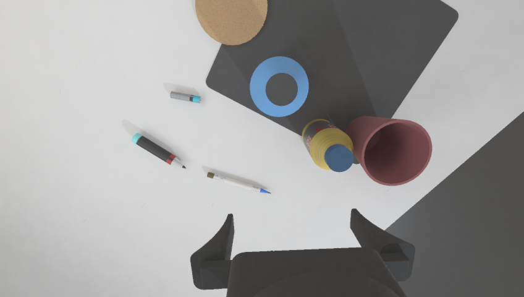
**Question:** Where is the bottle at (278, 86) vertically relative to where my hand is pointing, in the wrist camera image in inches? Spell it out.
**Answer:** Four inches up.

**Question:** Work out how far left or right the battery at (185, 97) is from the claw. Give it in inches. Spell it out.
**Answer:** Five inches to the left.

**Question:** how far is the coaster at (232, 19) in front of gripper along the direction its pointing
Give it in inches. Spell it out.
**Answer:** Nine inches.

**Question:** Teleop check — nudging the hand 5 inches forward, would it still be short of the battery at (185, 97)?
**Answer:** Yes.

